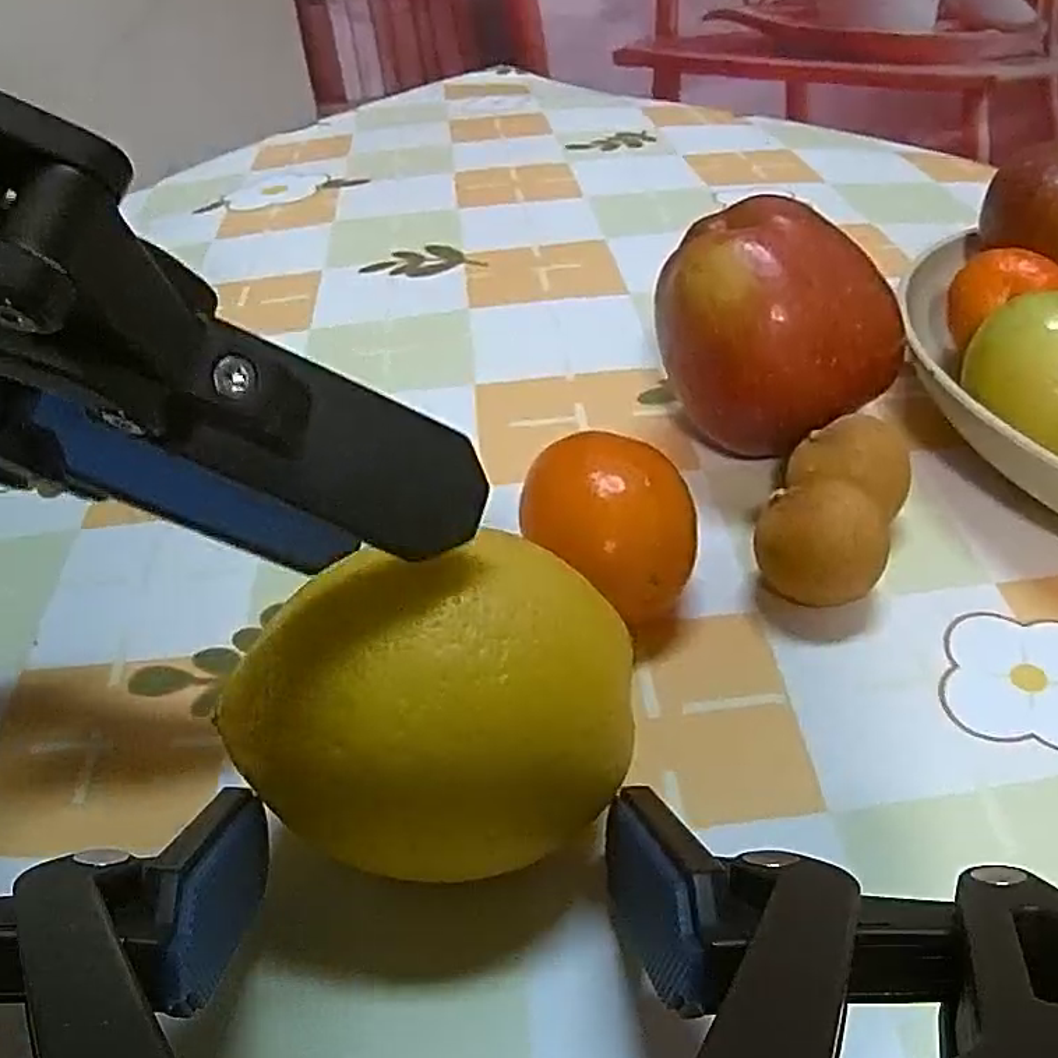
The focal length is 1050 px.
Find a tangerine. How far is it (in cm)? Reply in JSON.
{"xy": [606, 501], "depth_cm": 20.0}
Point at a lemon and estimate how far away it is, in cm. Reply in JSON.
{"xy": [434, 722], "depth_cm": 12.7}
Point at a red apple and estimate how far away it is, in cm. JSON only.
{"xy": [776, 318], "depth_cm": 21.8}
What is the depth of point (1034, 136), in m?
0.840
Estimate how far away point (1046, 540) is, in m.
0.213
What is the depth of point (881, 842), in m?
0.162
